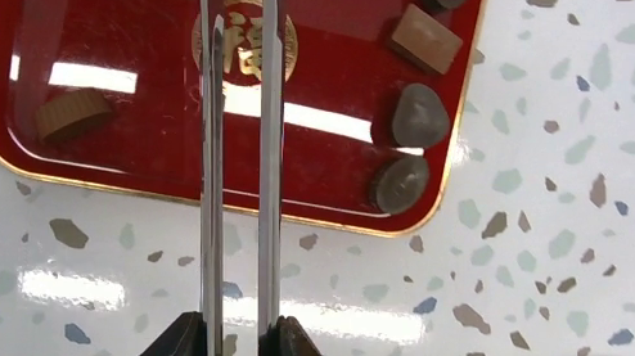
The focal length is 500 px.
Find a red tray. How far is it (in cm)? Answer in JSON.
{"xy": [94, 4], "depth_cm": 24.6}
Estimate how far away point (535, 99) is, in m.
0.297
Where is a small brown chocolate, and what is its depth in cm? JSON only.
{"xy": [422, 39], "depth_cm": 25.9}
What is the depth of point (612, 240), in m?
0.322
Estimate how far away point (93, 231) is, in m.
0.265
